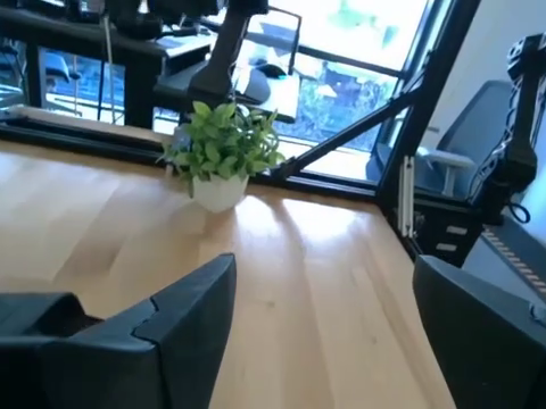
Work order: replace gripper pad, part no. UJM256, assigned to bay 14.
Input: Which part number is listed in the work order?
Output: UJM256
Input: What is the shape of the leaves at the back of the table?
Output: The leaves are small and roughly oval.
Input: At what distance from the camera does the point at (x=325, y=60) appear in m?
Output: 3.178 meters.
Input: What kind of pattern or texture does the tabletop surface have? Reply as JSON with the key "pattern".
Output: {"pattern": "wood grain"}
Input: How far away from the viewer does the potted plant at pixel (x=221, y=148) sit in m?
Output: 0.509 meters.
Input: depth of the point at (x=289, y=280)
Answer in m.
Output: 0.481 meters.
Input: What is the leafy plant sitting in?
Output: a white pot
